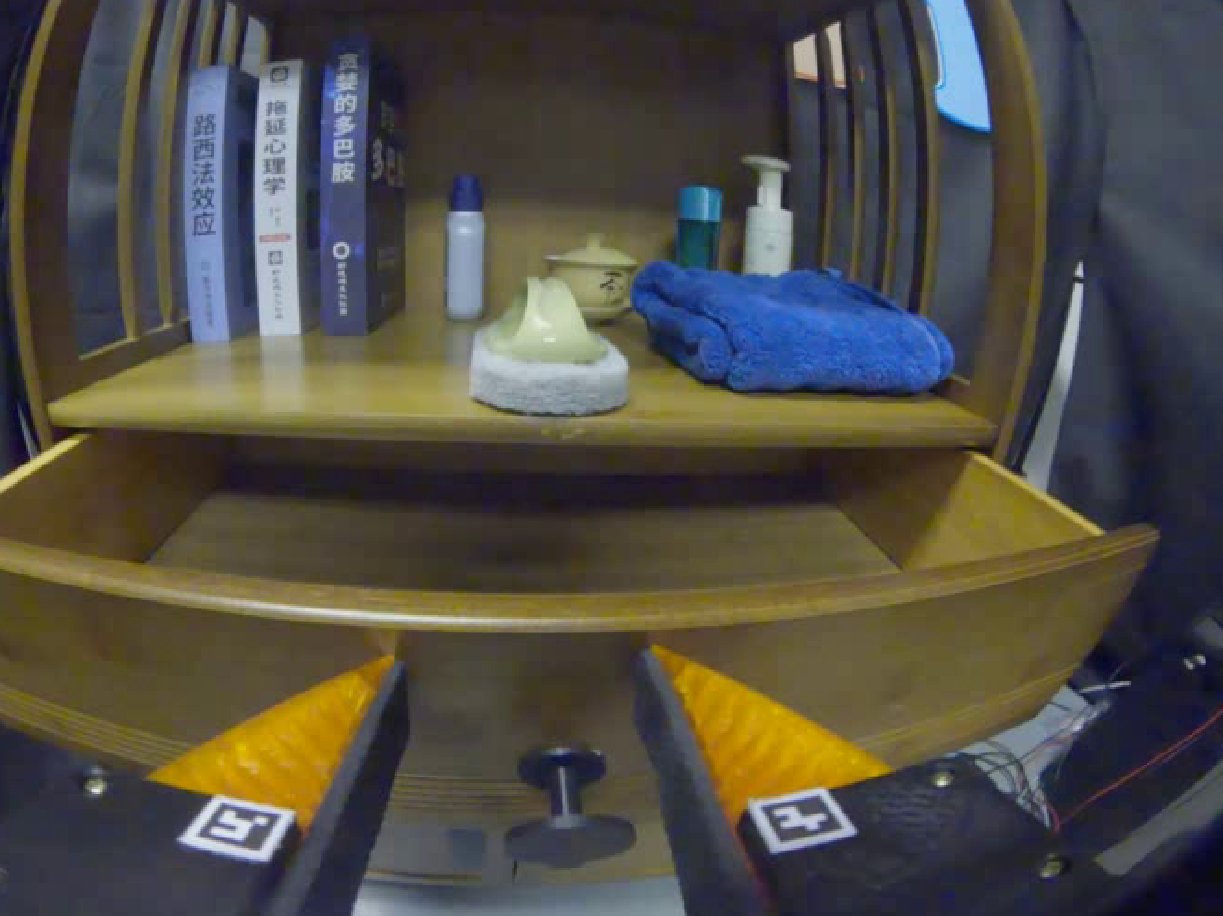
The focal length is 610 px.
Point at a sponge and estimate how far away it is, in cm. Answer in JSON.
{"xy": [551, 381], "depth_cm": 25.7}
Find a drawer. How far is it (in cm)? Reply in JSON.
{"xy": [512, 614], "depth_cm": 13.2}
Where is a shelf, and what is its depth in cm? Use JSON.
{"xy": [364, 397], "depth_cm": 28.5}
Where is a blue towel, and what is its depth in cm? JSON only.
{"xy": [793, 327], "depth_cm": 29.9}
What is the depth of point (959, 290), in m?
0.65
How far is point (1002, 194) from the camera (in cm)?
23.6
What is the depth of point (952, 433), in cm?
27.4
